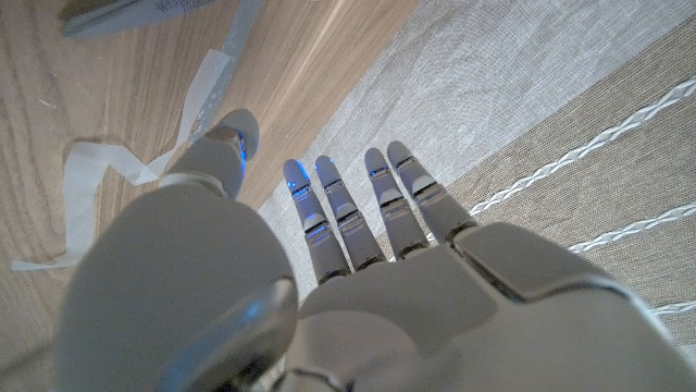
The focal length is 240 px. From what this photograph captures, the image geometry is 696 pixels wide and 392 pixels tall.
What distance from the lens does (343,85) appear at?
39.0 centimetres

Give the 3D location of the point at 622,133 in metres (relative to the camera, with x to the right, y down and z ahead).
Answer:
(0.313, -0.070, 0.270)

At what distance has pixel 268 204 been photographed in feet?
2.047

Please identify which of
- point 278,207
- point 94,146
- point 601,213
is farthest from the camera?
point 278,207

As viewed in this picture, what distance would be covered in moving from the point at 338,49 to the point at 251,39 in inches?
5.20

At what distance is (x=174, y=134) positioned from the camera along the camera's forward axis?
223 millimetres

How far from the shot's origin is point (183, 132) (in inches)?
9.02

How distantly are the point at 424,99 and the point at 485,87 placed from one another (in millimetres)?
80

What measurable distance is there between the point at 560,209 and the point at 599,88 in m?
0.136

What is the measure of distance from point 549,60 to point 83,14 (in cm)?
40.5

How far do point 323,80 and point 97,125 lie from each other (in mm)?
243

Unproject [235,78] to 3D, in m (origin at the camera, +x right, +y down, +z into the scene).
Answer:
(-0.098, -0.103, 0.221)

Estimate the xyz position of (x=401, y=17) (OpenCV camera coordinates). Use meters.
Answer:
(0.084, -0.239, 0.343)

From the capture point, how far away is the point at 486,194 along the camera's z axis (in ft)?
1.190

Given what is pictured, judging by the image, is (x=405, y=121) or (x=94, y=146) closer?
(x=94, y=146)

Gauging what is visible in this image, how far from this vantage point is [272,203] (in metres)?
0.616

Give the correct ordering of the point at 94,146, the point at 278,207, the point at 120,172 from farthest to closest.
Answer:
the point at 278,207 > the point at 120,172 > the point at 94,146

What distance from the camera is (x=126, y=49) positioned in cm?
14.4

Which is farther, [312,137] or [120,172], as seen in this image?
[312,137]

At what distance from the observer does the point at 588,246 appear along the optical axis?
0.321 metres

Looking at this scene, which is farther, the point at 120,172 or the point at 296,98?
the point at 296,98

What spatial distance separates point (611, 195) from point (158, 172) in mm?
518

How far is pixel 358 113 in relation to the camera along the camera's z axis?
17.10 inches
